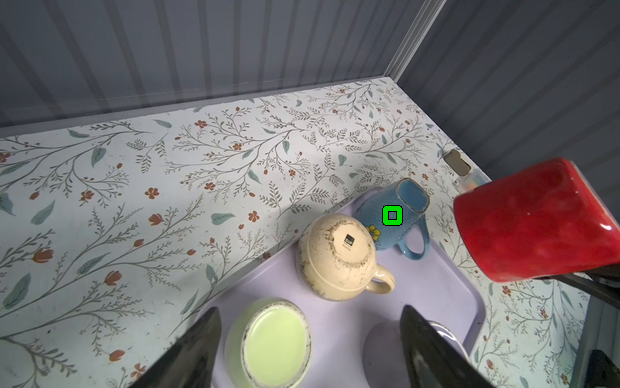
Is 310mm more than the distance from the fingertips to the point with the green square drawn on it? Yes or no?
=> Yes.
